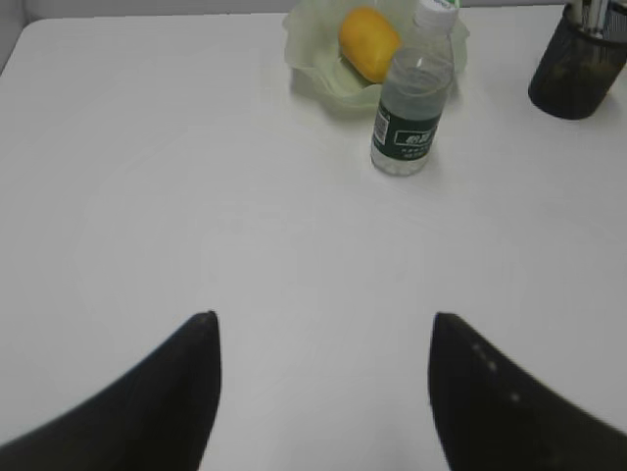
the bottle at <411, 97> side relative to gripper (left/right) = Right.
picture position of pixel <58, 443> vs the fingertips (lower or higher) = Lower.
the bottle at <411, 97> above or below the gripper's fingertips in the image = Above.
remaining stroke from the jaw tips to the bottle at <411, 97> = 0.313m.
